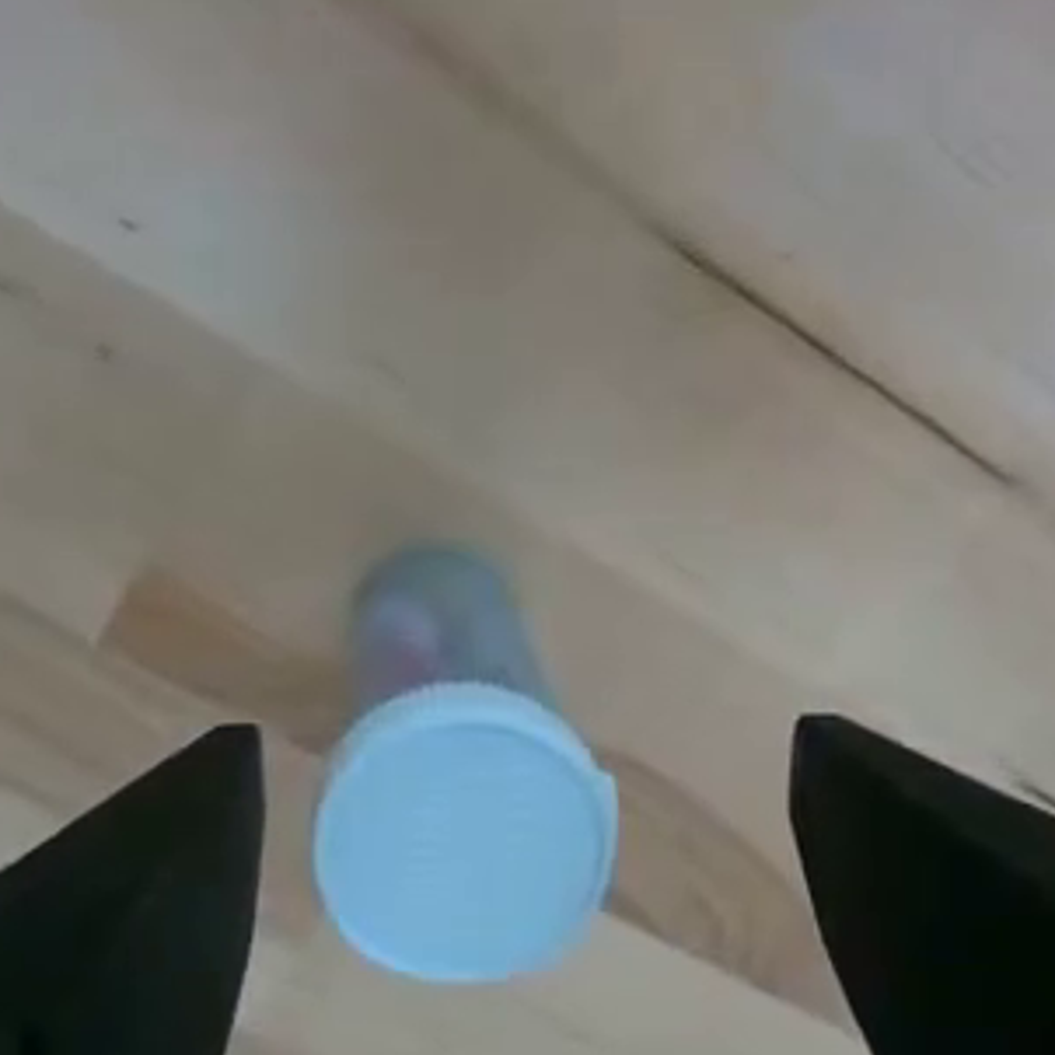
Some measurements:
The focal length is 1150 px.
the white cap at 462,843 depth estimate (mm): 100
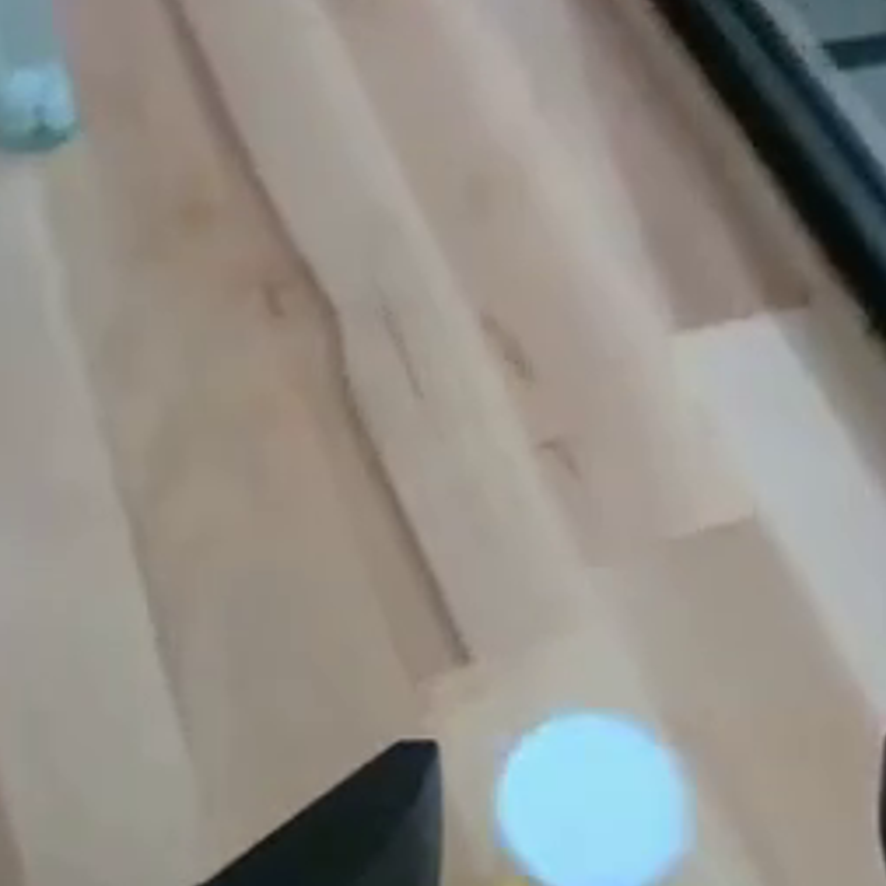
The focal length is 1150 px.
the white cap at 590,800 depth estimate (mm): 156
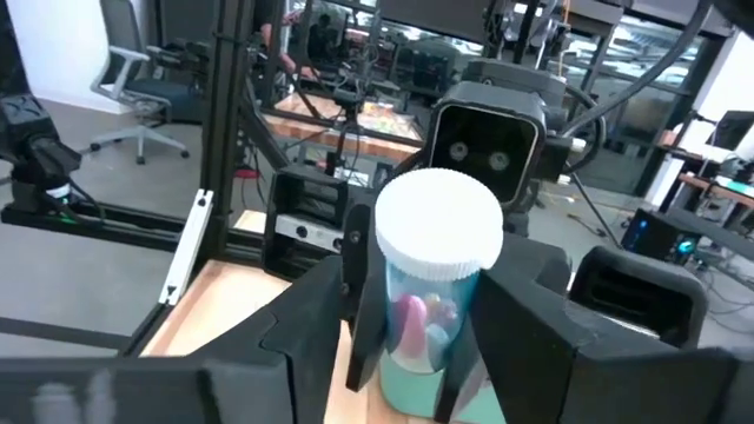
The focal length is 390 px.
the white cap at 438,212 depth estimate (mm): 85
